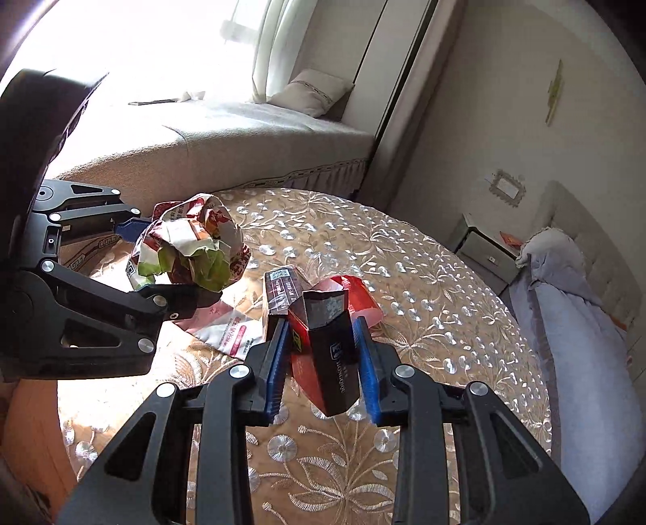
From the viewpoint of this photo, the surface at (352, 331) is 4.2 in away.
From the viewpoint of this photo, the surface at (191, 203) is 4.7 in away.
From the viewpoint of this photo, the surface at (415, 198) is 67.7 in away.
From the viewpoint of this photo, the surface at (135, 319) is 3.3 in away.
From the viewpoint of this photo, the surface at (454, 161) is 57.7 in away.
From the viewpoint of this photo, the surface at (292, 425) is 7.1 in away.
